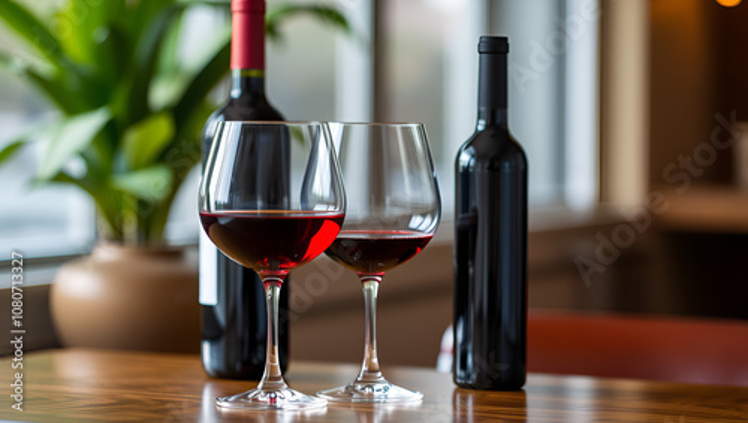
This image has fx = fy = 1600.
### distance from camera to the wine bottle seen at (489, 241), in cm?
130.8 cm

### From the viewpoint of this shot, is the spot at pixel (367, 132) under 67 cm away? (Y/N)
N

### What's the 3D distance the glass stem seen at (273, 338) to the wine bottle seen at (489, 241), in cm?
20.5 cm

